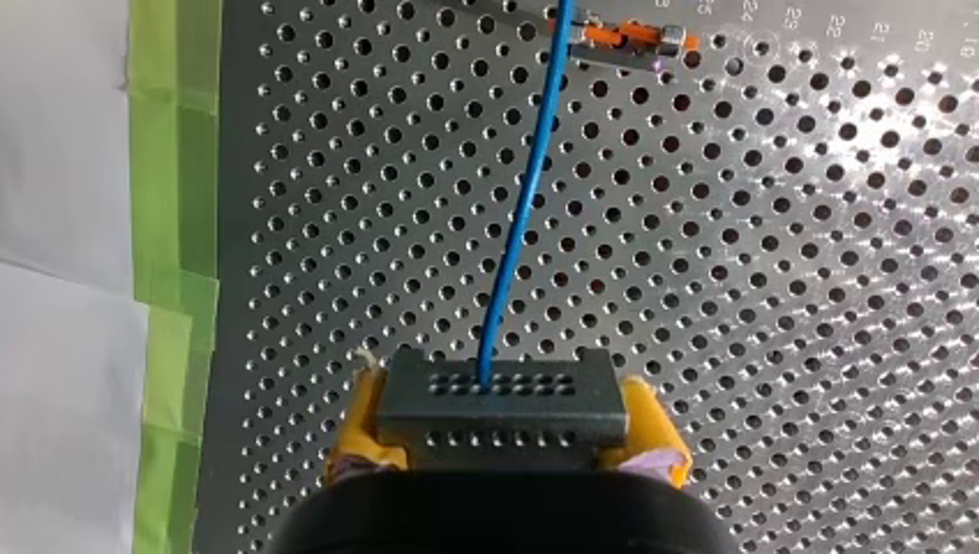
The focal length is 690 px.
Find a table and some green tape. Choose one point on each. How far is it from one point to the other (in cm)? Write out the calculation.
Table: at (809, 289), depth ≈ 36.1 cm
Green tape: at (174, 174), depth ≈ 38.3 cm
Gap in the image plane ≈ 34.5 cm
Depth gap = 38.3 − 36.1 = 2.2 cm
Distance = √(gap in the image plane² + depth gap²) = √(34.5² + 2.2²) = 34.6 cm
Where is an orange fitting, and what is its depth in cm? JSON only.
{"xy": [617, 40], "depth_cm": 18.6}
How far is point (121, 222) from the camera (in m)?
0.397
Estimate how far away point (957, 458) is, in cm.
38.0
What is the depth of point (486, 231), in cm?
37.2
